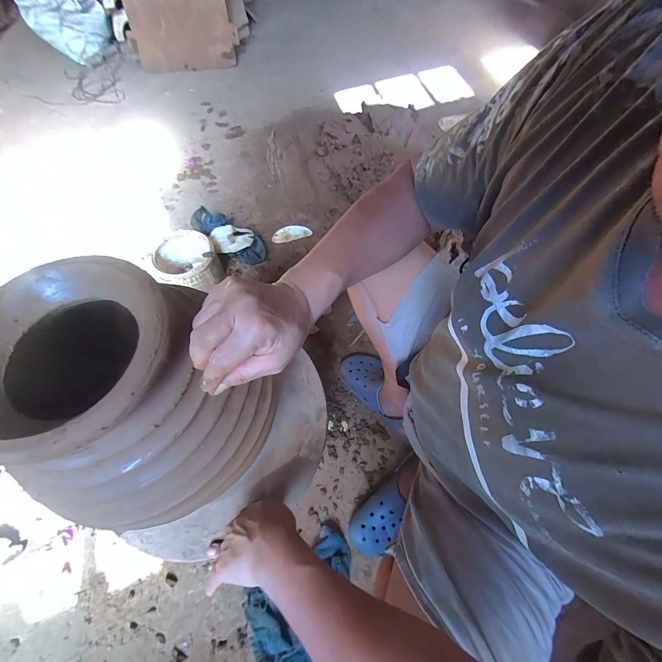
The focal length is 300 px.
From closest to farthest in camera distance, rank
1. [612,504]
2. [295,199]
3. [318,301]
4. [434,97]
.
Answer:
[612,504] → [318,301] → [295,199] → [434,97]

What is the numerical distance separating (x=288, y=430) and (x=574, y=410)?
426mm

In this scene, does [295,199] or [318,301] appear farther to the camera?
[295,199]

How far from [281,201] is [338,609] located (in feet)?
3.760

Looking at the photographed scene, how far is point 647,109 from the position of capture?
16.3 centimetres

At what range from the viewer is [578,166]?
187mm

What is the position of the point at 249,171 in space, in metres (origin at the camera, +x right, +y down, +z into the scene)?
(-0.324, -0.631, 1.188)

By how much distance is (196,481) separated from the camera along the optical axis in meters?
0.307

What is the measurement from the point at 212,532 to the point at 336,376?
465mm

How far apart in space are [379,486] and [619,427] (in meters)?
0.632

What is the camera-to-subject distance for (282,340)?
274 mm

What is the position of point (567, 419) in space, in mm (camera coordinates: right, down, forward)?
(141, 53, 179)

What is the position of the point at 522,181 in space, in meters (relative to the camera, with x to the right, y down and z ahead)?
(0.142, -0.111, 0.222)

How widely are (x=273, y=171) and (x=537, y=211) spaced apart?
3.865 ft

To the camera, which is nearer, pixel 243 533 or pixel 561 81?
pixel 561 81

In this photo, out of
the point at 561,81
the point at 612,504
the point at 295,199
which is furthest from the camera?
the point at 295,199

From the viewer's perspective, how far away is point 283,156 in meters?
1.217

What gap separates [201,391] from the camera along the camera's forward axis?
28.1cm

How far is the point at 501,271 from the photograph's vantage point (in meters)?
0.243

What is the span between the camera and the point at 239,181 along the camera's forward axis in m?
1.160

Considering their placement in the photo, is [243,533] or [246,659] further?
[246,659]

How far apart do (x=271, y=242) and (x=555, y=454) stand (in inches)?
39.55

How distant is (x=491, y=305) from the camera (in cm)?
25.1
